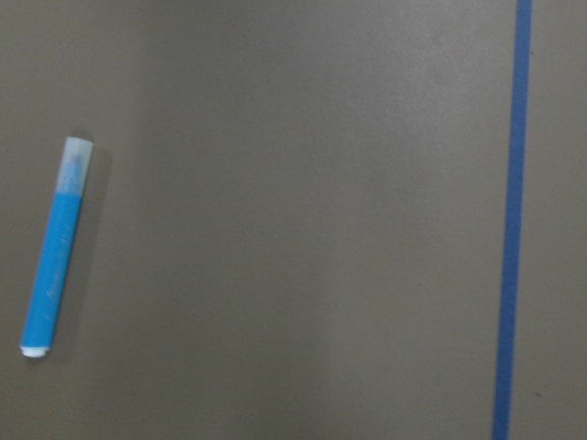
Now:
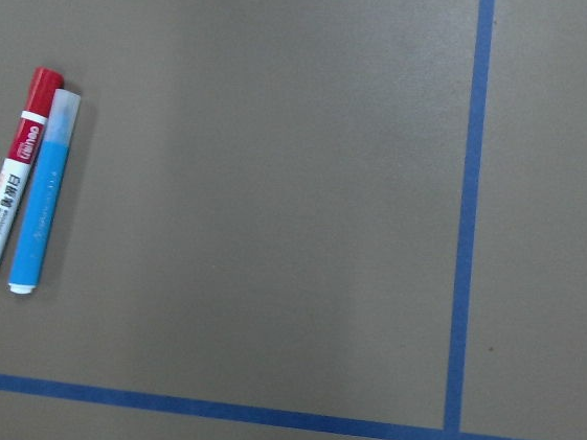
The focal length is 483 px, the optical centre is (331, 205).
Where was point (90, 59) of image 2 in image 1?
[103, 104]
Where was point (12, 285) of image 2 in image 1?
[23, 348]
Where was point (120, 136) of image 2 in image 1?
[136, 184]
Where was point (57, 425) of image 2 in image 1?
out of view
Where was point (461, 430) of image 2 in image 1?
out of view
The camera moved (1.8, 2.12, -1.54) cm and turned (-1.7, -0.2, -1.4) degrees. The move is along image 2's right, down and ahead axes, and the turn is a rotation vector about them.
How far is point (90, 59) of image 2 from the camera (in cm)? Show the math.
Match in image 1: (103, 104)
Lens distortion: small
Without the rotation = (103, 104) rotated by (1.7, 0.2, 1.4) degrees = (106, 84)
Shift in y = 84 - 59 = 25 px
Pixels from centre = 84 - 205 = -121 px
Depth = (focal length * move down - pixels from centre * move ahead) / shift = (483 * 2.12 - (-121) * (-1.54)) / 25 = (1023.96 - 186.34) / 25 = 837.62 / 25 = 33.5 cm
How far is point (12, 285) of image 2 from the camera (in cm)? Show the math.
Match in image 1: (23, 348)
Lens distortion: small
Without the rotation = (23, 348) rotated by (1.7, 0.2, 1.4) degrees = (25, 325)
Shift in y = 325 - 285 = 40 px
Pixels from centre = 325 - 205 = 120 px
Depth = (focal length * move down - pixels from centre * move ahead) / shift = (483 * 2.12 - 120 * (-1.54)) / 40 = (1023.96 - (-184.8)) / 40 = 1208.76 / 40 = 30.2 cm
